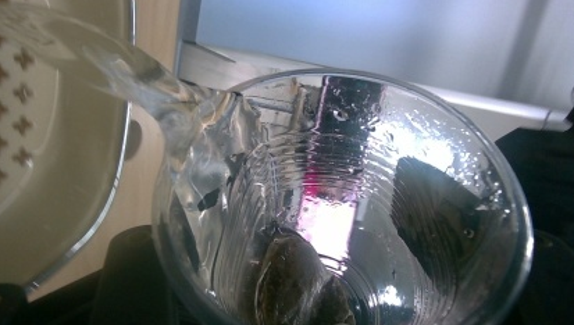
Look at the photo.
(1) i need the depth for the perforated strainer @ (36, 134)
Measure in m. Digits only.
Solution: 0.123
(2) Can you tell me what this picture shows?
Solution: A close view into a clear, ridged vessel with water droplets and reflections inside, next to a cream-coloured item with star-shaped holes on the left and a shiny silver surface behind.
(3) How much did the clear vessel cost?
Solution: The photo gives no way to tell what it cost.
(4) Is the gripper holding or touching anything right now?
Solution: It's hard to be sure, but dark gripper-like parts sit right beside a clear vessel at the bottom of the view and may be holding it.
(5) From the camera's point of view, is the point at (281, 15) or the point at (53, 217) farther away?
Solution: point at (281, 15)
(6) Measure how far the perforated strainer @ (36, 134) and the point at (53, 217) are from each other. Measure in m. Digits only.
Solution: 0.035
